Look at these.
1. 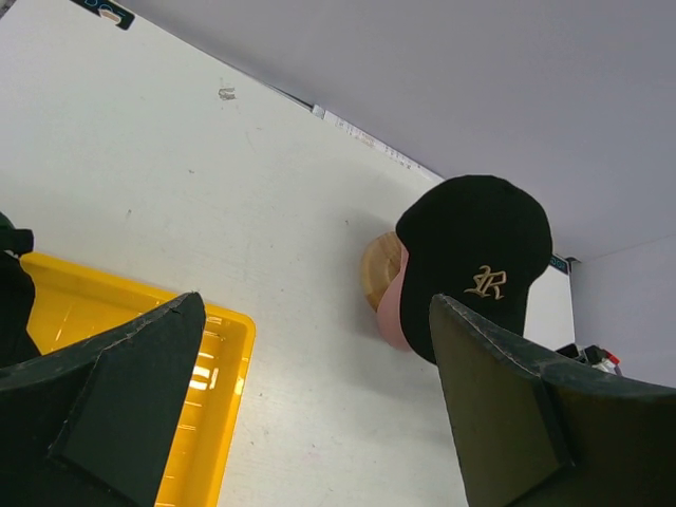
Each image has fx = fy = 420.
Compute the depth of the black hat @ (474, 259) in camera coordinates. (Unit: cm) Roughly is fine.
The depth is 48 cm.

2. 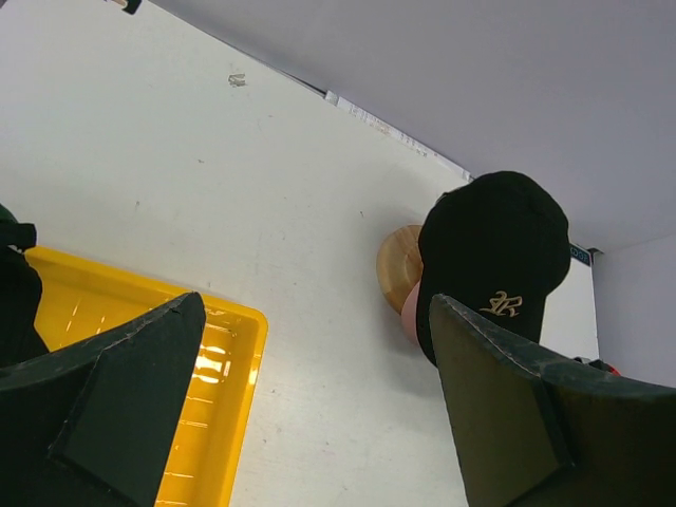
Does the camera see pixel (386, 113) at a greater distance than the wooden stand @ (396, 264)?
Yes.

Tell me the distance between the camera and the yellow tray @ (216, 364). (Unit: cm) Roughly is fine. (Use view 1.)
49 cm.

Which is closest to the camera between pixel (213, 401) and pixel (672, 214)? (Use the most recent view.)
Pixel (213, 401) is closer.

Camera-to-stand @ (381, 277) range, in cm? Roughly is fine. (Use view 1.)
The stand @ (381, 277) sits about 64 cm away.

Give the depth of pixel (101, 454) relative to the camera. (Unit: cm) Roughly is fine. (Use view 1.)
It's roughly 9 cm from the lens.

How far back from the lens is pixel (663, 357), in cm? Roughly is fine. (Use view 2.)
Roughly 78 cm.

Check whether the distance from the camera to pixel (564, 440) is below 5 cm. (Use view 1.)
No.

